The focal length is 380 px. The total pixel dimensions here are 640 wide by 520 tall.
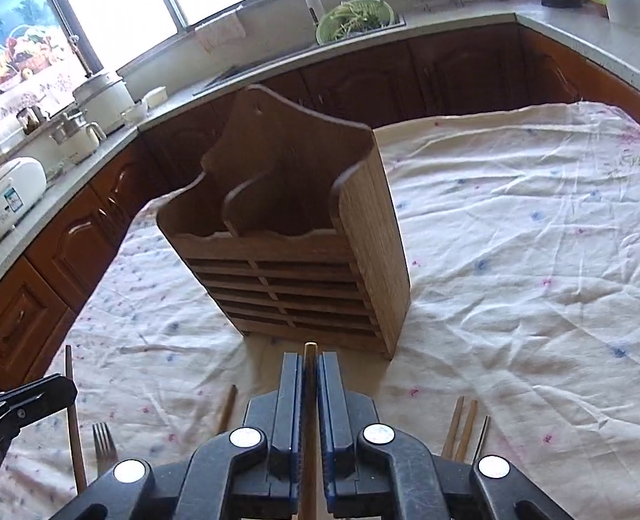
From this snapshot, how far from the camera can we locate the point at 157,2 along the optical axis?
1554 millimetres

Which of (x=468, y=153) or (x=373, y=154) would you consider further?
(x=468, y=153)

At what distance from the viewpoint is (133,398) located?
303 millimetres

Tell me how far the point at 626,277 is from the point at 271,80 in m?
1.147

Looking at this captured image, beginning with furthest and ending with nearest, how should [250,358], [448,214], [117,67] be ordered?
[117,67], [448,214], [250,358]

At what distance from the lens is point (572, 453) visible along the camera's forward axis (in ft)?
0.512

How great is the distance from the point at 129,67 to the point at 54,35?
1.989ft

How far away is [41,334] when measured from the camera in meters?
0.851

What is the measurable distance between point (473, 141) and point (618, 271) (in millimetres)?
245

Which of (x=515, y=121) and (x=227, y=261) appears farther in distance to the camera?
(x=515, y=121)

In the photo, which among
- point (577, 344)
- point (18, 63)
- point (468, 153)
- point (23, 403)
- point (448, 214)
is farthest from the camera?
point (18, 63)

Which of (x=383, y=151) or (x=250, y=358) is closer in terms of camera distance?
(x=250, y=358)

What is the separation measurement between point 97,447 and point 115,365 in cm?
10.2

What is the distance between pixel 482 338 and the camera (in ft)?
0.784

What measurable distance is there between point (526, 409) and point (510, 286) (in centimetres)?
10.1

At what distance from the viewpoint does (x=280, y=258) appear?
8.63 inches

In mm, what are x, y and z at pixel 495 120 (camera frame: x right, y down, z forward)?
(222, -176, 415)

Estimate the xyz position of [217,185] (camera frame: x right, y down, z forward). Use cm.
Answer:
(-7.8, -5.8, 27.7)

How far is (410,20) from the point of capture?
102.8cm

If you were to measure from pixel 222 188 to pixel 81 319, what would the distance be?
1.118 feet

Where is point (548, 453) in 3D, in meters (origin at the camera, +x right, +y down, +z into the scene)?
(0.131, 0.109, 0.164)

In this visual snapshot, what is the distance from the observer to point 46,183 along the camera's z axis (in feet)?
3.704

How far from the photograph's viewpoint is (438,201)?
1.202 ft
